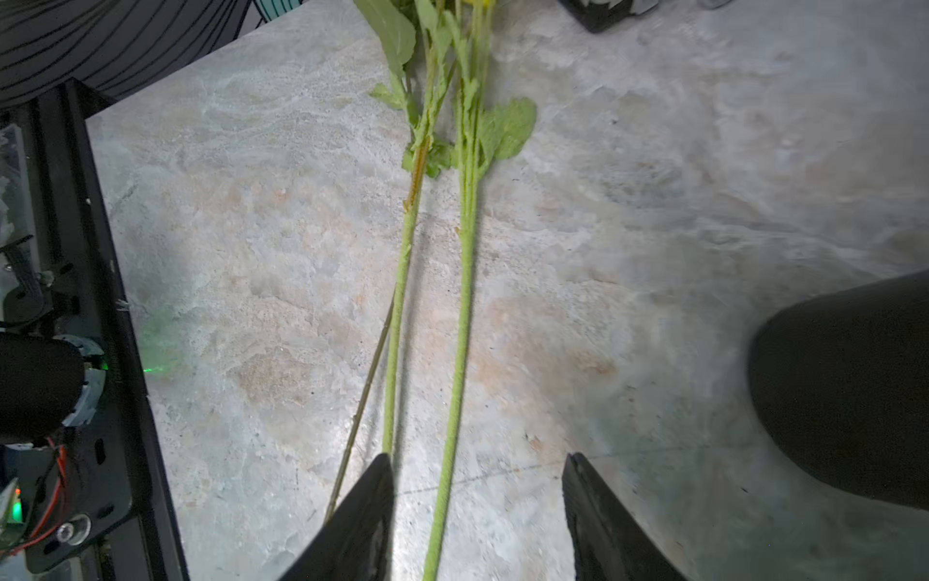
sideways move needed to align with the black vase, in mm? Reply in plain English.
It comes to 168 mm right.
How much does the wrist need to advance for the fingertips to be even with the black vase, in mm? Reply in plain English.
Still 61 mm.
